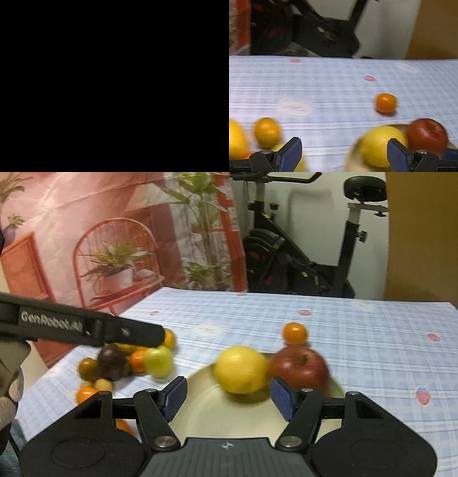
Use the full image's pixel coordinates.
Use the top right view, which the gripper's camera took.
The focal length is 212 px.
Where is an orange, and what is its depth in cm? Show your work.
Location: (267, 131)
Endpoints: (259, 118), (275, 145)
Size in the image = √((275 - 259)² + (145 - 118)²) = 31 px
Actual size ≈ 3.8 cm
Distance = focal length · actual size / size in the image = 212 · 3.8 / 31 = 26.0 cm
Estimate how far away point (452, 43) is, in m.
0.603
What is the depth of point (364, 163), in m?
0.244
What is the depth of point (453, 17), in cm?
55.9
